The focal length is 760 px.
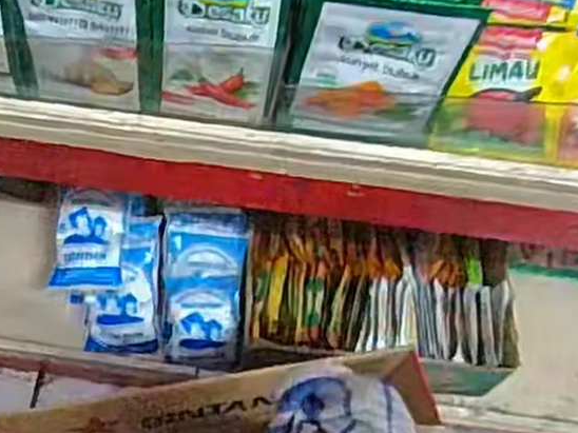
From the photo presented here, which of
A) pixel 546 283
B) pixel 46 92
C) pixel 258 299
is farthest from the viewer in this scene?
pixel 546 283

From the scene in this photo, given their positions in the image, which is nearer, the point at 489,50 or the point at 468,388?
the point at 489,50

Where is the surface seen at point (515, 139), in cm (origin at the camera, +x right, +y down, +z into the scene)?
(12.1, -4.2, 42.3)

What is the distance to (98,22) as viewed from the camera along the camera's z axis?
34.4 cm

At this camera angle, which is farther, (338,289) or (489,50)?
(338,289)

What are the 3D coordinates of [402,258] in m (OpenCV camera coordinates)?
(0.111, 0.041, 0.773)

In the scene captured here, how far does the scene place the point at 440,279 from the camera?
2.518 feet

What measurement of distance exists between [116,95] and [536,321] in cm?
61.1

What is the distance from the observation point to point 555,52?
41.3cm

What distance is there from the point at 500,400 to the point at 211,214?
354 millimetres

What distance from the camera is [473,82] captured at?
41.6cm

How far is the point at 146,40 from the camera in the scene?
35.7 centimetres

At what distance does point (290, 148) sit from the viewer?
0.415 metres

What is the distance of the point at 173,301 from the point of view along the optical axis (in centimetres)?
73.5

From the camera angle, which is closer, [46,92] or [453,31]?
[453,31]

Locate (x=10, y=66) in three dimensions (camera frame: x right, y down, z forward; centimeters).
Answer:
(-14.3, -7.7, 37.3)

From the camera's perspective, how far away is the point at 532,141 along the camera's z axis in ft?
1.385

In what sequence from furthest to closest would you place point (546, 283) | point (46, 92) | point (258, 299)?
point (546, 283), point (258, 299), point (46, 92)

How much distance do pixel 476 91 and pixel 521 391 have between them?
0.502m

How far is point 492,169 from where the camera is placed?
0.416m

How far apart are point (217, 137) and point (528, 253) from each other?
1.841ft

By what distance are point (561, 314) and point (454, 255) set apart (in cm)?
16.8

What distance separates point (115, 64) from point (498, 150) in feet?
0.688
